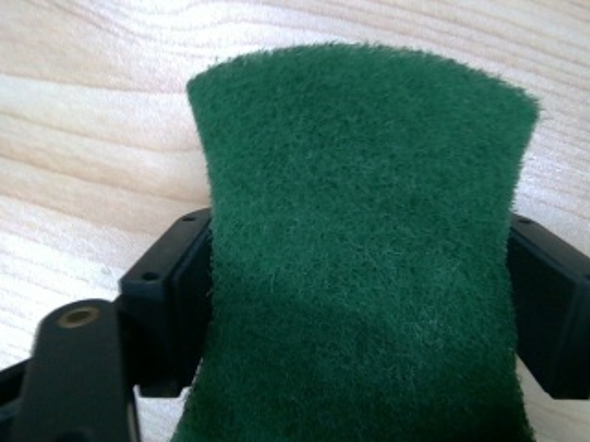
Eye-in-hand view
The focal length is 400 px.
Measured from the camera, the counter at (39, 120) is 0.12 meters away.
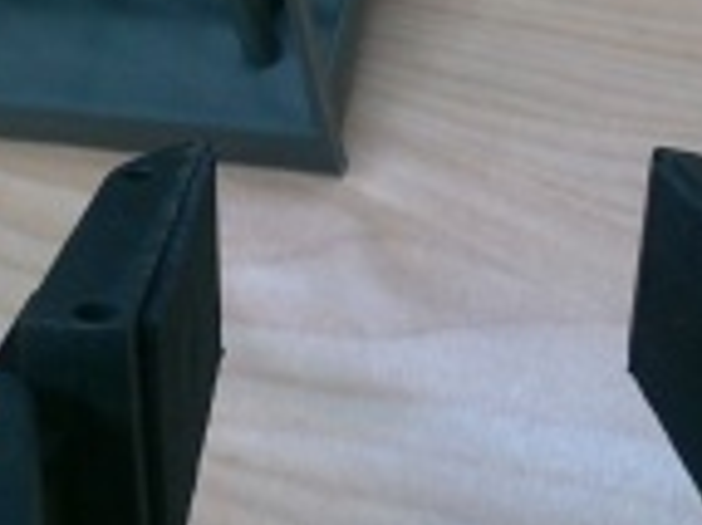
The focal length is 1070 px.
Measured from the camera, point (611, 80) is 0.23 meters away.
